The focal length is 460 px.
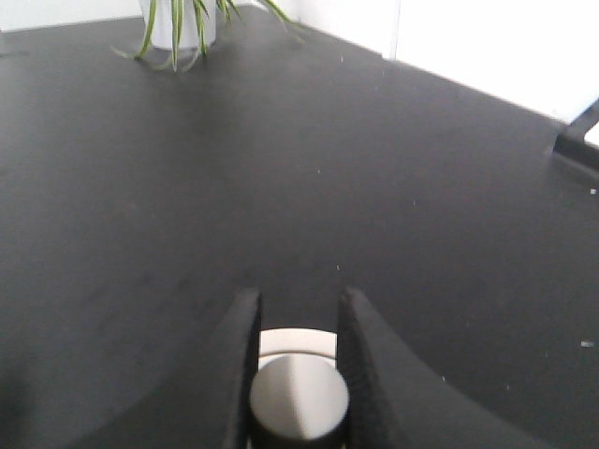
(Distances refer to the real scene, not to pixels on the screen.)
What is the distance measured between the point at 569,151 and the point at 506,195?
126 millimetres

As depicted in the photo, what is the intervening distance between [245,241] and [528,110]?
1.586 ft

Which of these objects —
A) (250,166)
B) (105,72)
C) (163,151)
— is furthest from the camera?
(105,72)

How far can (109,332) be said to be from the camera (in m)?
0.331

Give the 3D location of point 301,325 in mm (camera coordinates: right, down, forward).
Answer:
(1, 84, 333)

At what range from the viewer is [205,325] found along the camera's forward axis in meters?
0.336

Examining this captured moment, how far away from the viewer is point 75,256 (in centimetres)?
40.4

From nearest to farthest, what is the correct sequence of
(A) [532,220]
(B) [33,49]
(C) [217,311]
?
(C) [217,311] < (A) [532,220] < (B) [33,49]

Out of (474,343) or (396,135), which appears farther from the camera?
(396,135)

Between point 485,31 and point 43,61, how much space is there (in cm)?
83.2

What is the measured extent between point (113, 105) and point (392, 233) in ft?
1.658

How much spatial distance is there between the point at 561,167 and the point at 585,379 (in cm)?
30.1

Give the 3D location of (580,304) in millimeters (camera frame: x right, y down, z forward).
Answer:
(209, 72, 349)

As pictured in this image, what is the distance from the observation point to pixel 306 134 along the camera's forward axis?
61.2 centimetres

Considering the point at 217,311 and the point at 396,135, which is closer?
the point at 217,311

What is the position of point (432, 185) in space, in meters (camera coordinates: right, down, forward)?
(0.141, -0.025, 0.495)

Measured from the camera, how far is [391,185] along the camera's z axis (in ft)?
1.629

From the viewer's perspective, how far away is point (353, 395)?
9.3 cm

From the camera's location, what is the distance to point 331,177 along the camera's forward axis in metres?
0.514

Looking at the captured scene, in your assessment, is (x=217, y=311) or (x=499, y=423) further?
(x=217, y=311)

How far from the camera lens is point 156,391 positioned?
77mm

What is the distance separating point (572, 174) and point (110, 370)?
493mm

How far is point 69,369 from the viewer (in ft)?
1.000
